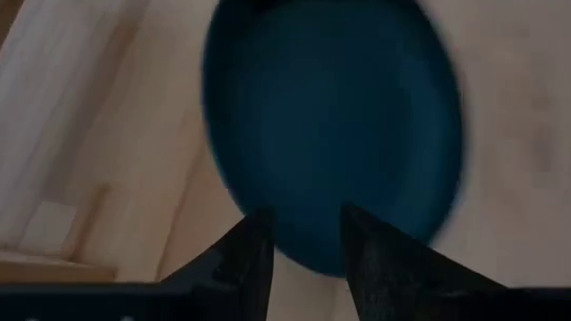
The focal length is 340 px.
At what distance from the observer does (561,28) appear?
11.71 inches

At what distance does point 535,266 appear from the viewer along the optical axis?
0.239 meters

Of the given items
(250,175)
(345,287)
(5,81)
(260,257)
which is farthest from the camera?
(5,81)

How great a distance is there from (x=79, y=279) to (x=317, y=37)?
23.2 cm

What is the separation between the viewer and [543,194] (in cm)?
25.3

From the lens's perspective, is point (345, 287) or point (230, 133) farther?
point (345, 287)

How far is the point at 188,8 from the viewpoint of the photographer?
0.359m

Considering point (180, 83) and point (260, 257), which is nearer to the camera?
point (260, 257)

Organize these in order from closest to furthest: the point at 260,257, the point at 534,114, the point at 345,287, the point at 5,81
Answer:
the point at 260,257
the point at 345,287
the point at 534,114
the point at 5,81

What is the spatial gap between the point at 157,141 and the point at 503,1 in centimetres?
34.4

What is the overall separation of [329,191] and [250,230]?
13.3 cm

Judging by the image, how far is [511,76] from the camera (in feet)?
0.946

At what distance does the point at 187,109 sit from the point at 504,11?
0.305 metres

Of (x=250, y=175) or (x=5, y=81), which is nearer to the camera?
(x=250, y=175)

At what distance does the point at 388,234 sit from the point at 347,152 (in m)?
0.141

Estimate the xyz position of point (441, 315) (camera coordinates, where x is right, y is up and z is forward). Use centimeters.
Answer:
(2.4, -2.4, 5.3)

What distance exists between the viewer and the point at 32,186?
1.019 feet

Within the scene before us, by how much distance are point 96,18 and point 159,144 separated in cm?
18.3

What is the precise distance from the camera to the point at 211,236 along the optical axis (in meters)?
0.274

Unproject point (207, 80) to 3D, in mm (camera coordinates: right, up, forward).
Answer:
(-43, 44, 186)

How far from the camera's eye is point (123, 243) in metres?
0.281

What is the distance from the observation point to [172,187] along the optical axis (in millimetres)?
293

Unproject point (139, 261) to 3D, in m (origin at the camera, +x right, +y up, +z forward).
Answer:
(-0.120, -0.083, 0.275)
